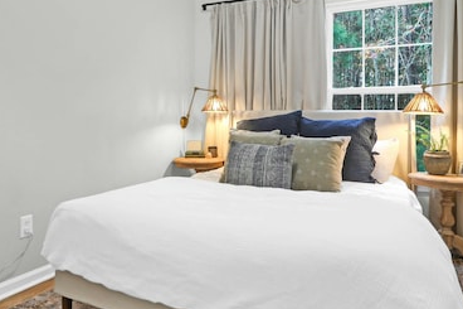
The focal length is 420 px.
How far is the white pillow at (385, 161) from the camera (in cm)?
302.0
